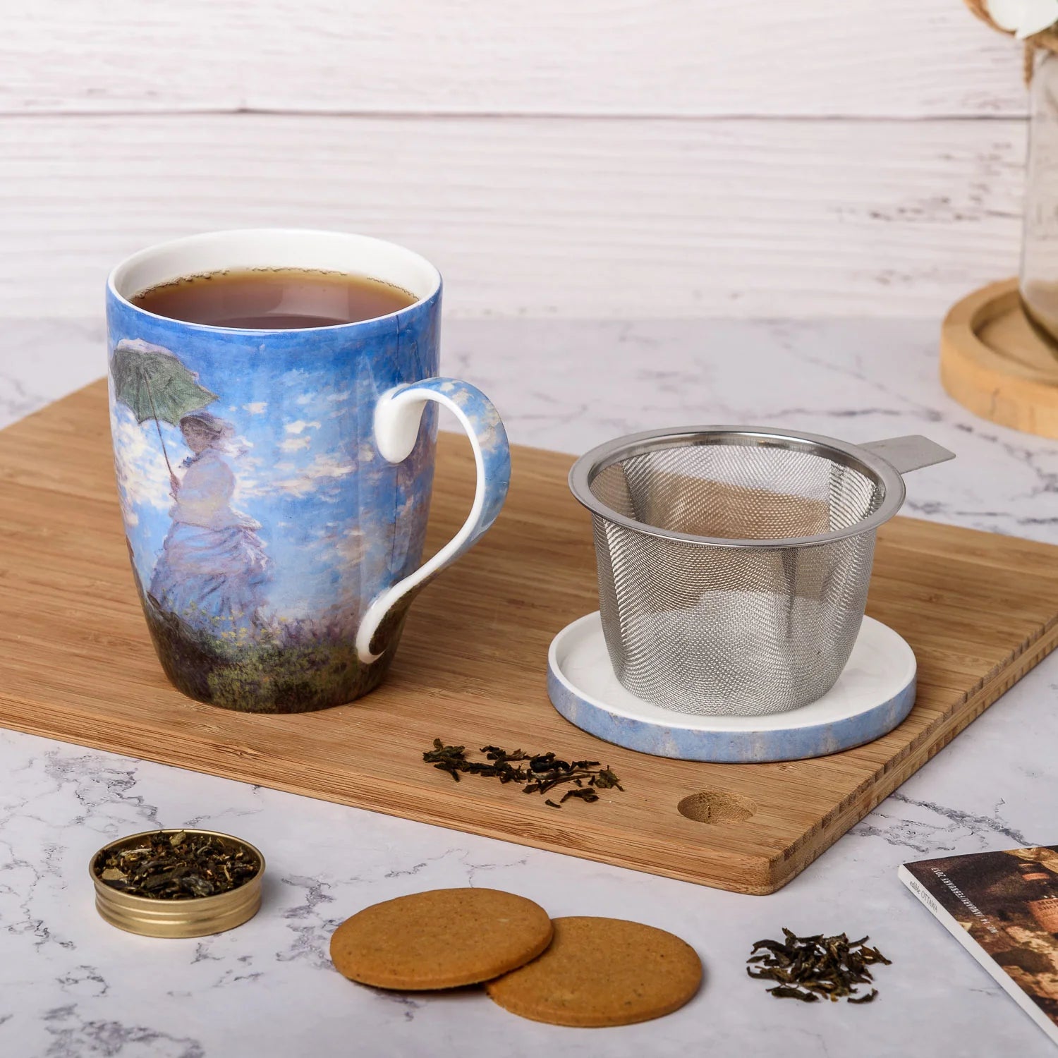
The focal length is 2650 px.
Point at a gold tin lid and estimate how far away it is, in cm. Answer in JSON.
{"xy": [183, 909], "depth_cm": 59.3}
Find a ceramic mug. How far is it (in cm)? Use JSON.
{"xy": [285, 471], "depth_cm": 64.4}
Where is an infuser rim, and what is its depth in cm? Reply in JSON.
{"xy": [738, 436], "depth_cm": 70.8}
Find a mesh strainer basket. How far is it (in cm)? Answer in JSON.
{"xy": [738, 560], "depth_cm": 64.4}
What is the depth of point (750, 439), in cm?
70.8
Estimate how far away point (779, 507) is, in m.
0.707
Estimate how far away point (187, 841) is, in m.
0.612
